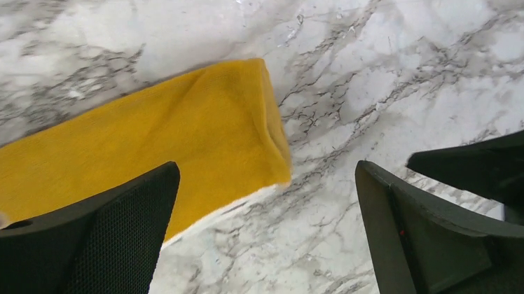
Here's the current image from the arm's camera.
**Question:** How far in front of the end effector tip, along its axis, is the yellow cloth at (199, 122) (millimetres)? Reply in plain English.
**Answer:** In the pointing direction, the distance still to close between the jaws and the yellow cloth at (199, 122) is 75 mm.

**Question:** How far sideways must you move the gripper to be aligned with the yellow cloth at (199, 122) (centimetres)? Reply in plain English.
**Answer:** With respect to the gripper tips, the lateral displacement of the yellow cloth at (199, 122) is 5.6 cm left.

